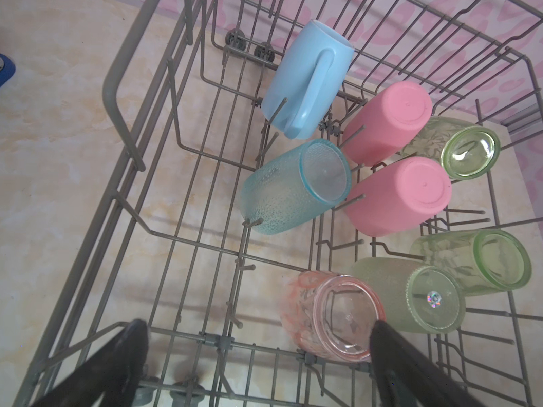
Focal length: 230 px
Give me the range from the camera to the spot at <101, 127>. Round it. About 29 cm.
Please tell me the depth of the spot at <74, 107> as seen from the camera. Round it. Approximately 29 cm.
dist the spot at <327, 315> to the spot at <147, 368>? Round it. It comes to 20 cm.
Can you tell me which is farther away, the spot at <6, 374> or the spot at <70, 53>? the spot at <70, 53>
